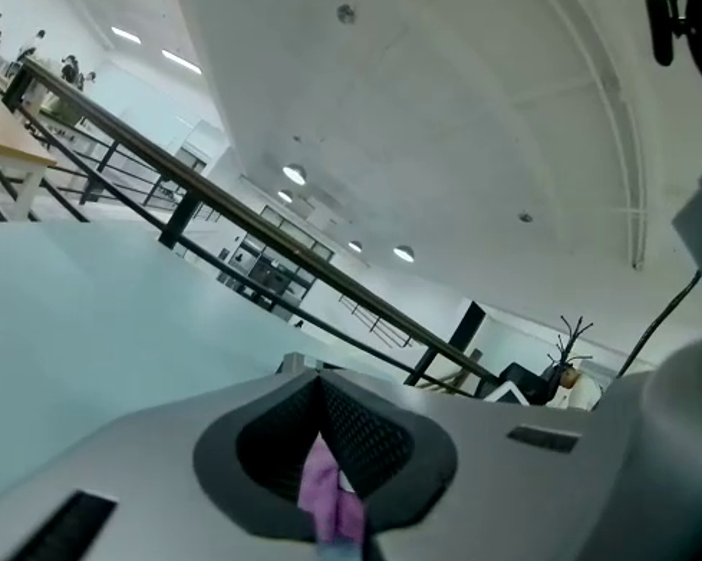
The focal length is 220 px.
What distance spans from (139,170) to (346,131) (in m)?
3.511

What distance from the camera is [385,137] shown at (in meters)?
3.088

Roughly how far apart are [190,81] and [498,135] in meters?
5.876

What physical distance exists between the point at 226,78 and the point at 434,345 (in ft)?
12.807

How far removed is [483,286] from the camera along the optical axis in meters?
4.460

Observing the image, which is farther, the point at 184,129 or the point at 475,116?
the point at 184,129

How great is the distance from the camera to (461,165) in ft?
9.563

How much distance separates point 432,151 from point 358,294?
3137 mm

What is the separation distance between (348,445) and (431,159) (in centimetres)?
384.9

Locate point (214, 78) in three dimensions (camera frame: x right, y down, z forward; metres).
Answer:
(-1.800, -2.764, 1.847)

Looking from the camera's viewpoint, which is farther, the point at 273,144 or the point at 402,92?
the point at 273,144

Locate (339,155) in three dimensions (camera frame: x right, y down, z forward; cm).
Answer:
(-18.7, -251.8, 393.6)

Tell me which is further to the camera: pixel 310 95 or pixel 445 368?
pixel 445 368

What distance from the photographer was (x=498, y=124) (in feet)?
6.699

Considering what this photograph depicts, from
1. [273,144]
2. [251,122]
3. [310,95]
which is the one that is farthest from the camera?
[273,144]

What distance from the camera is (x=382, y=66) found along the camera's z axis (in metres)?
1.957

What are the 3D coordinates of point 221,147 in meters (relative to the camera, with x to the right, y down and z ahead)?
(-2.951, -3.085, 3.900)

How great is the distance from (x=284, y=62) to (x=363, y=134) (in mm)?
1689

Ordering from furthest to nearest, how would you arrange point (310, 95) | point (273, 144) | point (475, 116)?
point (273, 144), point (310, 95), point (475, 116)

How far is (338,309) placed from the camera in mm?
7353

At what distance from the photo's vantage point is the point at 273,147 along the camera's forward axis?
426.9 centimetres

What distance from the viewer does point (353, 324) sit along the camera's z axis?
6.807 m

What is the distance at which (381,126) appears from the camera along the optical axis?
9.592ft
